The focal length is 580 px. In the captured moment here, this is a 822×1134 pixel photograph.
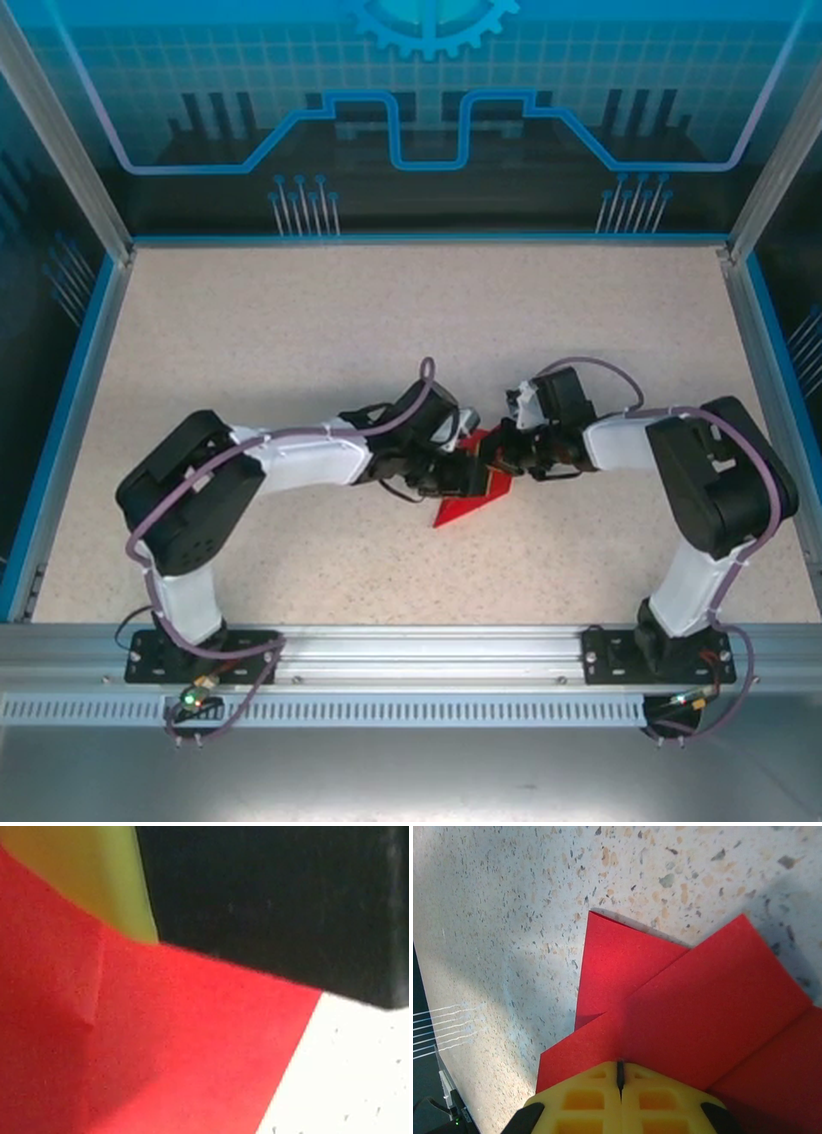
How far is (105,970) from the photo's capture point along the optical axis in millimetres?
113

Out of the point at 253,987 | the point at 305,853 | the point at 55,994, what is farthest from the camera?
the point at 253,987

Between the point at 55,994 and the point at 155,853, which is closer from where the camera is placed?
the point at 155,853

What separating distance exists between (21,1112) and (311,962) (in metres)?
0.065

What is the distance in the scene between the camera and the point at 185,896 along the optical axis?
0.072m

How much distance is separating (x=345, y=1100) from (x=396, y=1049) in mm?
23

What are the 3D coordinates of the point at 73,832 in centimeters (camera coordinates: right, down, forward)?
(-1.6, -1.9, 7.7)

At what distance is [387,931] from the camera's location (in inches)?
2.61

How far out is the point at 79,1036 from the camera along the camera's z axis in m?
0.113

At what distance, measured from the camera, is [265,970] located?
7.4cm

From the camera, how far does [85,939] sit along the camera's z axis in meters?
0.110

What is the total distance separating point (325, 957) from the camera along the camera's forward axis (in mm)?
70

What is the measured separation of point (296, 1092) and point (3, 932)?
0.256 feet

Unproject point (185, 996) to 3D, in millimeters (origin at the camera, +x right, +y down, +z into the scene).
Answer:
(-4, 3, 123)

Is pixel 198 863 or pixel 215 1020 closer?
pixel 198 863

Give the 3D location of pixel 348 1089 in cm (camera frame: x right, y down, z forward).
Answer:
(3.9, 3.0, 15.3)

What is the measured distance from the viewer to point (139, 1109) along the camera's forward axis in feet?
0.397

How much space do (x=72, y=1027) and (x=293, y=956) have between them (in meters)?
0.055

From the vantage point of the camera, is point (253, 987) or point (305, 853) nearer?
point (305, 853)

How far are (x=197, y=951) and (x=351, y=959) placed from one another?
0.065 ft

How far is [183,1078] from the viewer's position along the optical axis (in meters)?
0.126

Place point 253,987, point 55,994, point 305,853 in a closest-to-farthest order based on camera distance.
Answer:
point 305,853 < point 55,994 < point 253,987
